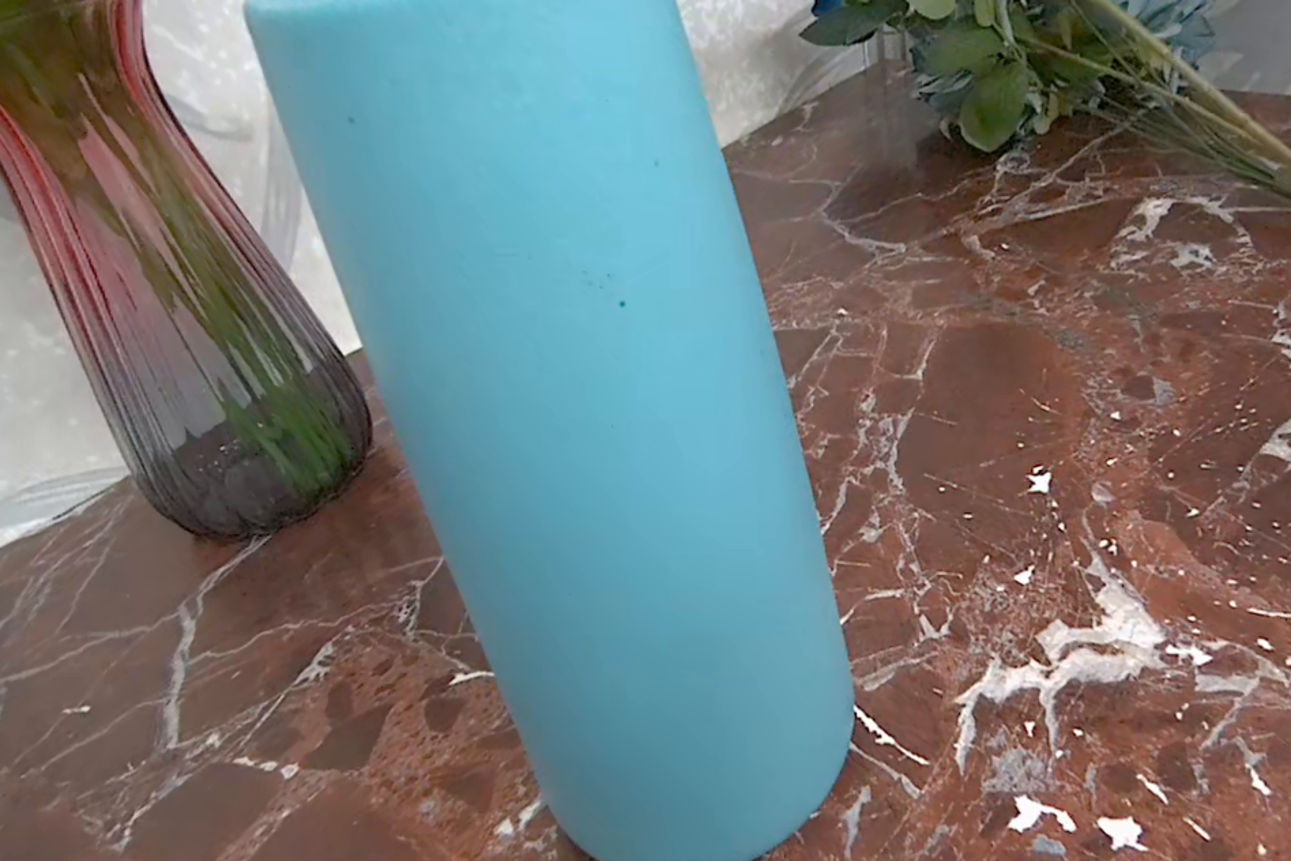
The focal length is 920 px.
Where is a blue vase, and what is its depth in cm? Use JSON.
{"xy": [489, 89], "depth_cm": 14.6}
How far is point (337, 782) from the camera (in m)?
0.31
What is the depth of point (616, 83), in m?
0.15
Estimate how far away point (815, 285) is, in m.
0.52
